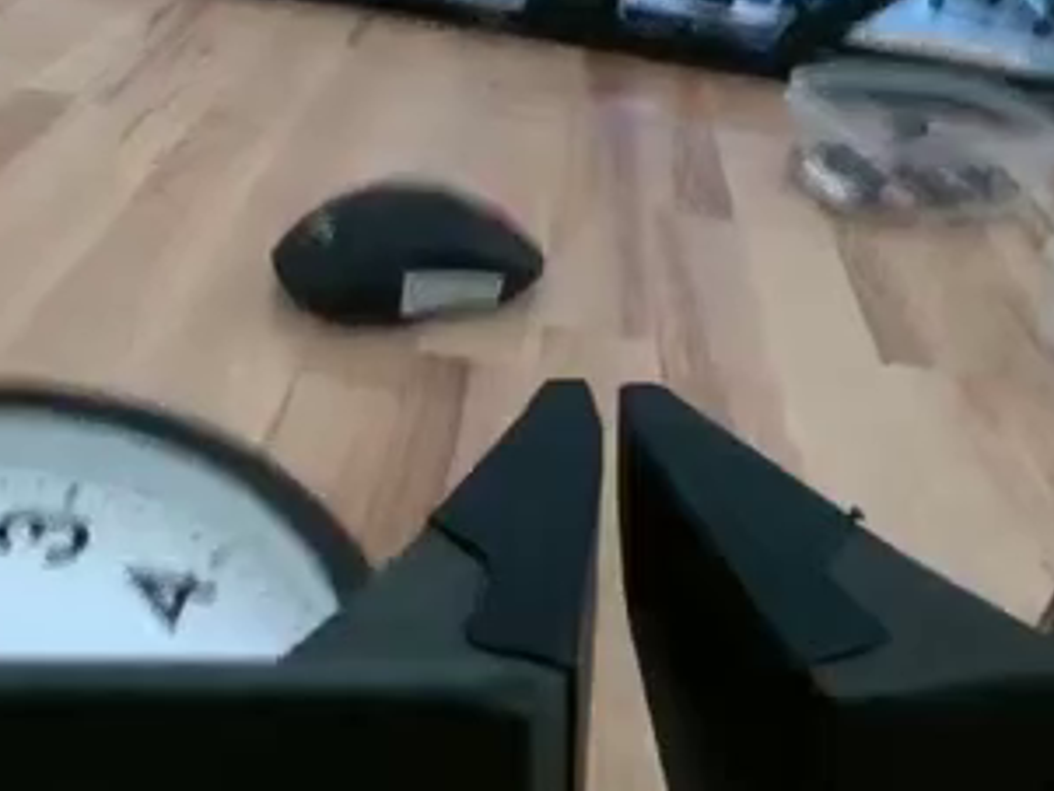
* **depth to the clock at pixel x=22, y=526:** 27.8 cm
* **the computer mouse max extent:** 10.5 cm
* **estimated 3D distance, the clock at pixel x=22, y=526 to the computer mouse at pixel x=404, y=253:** 17.7 cm
